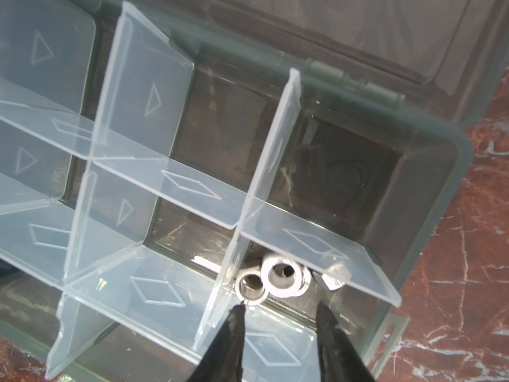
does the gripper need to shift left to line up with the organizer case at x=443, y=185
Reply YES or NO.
NO
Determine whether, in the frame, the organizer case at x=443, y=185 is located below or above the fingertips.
Above.
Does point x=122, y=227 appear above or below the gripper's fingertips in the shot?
Above.
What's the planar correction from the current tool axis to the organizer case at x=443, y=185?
Right by 7.0 cm, up by 5.0 cm.
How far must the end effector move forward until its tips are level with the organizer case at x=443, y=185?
Approx. 1.8 cm.
